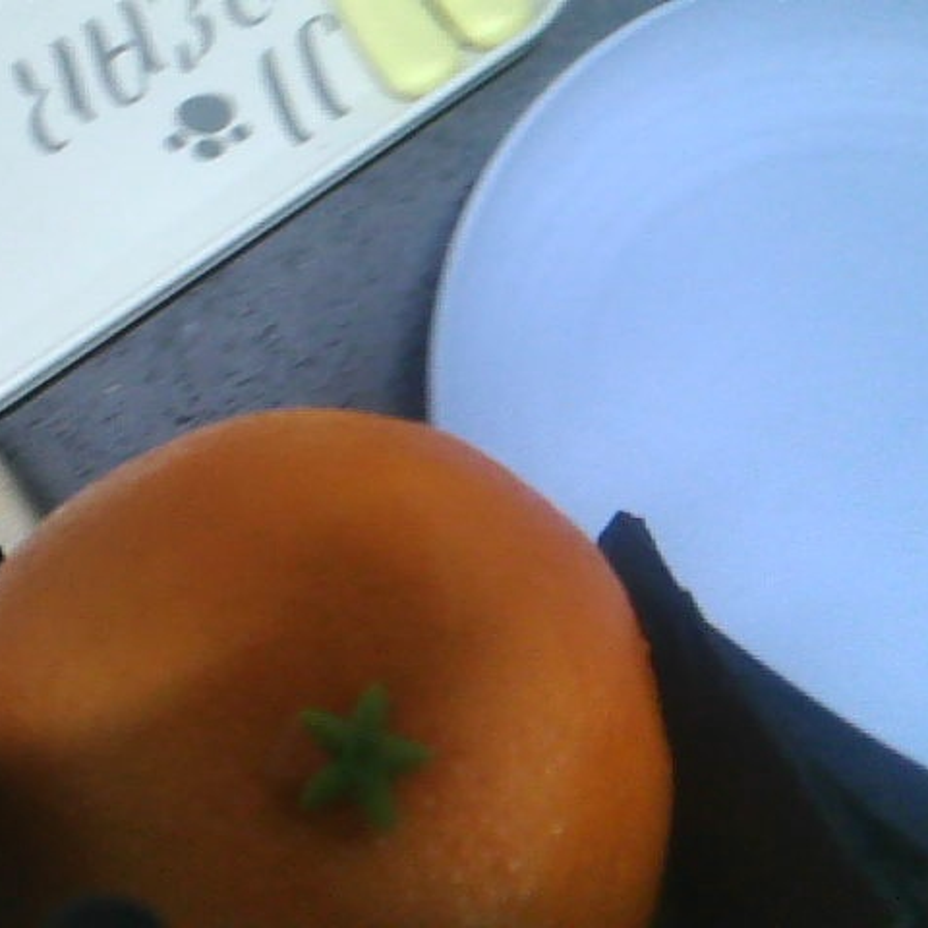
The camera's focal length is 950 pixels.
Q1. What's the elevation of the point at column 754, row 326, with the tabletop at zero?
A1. Its height is 0.0 inches.

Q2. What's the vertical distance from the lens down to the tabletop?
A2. The camera is at 8.1 inches.

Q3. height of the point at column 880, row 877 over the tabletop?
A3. It's 5.2 inches up.

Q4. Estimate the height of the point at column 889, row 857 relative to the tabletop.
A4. It's 5.2 inches up.

